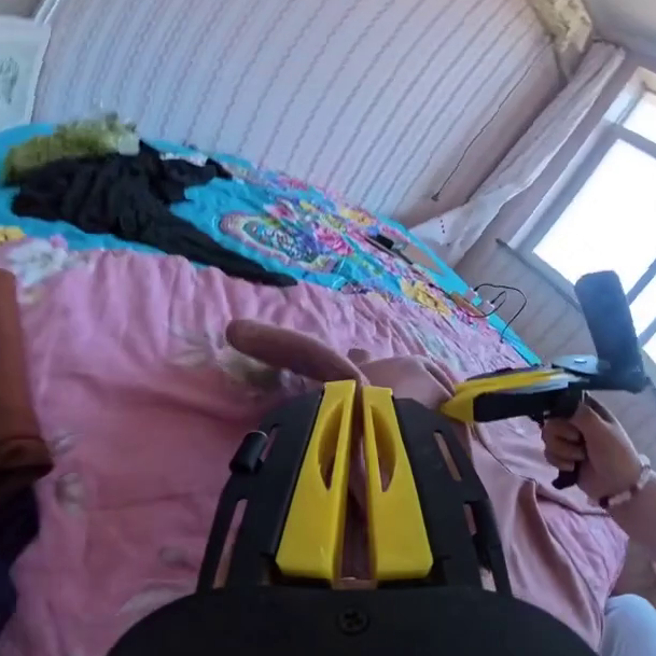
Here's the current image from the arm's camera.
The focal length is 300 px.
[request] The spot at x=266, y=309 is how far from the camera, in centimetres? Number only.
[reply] 48.2
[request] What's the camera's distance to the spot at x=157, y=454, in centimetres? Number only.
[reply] 22.5
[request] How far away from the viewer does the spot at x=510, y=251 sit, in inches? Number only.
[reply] 72.9
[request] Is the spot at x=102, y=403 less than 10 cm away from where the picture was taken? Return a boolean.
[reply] False
